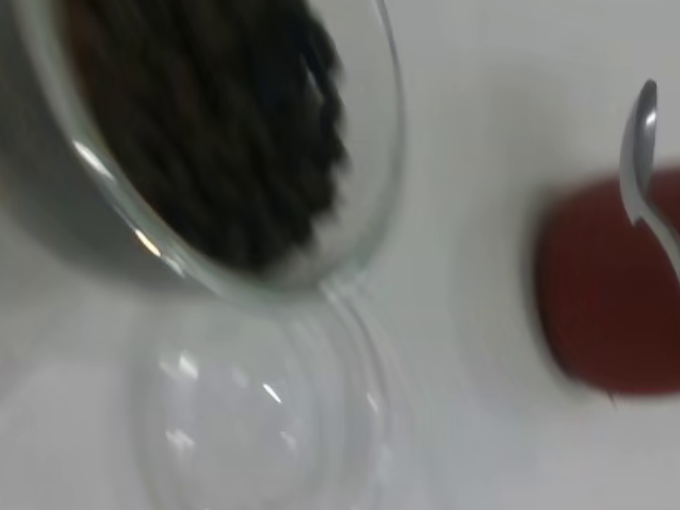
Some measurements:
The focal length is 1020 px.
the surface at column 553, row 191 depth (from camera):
17.2in
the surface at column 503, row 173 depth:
15.9in
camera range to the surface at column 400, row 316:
13.3in
